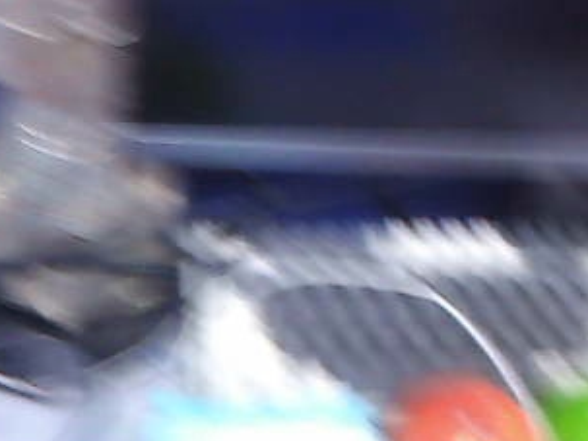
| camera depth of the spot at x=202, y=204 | 57.9 centimeters |
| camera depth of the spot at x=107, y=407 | 49.6 centimeters |
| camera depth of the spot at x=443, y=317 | 53.4 centimeters |
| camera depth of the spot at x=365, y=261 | 55.9 centimeters |
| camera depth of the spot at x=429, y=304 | 54.0 centimeters |
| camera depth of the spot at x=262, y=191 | 58.8 centimeters |
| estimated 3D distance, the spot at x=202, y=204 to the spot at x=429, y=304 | 16.1 centimeters |
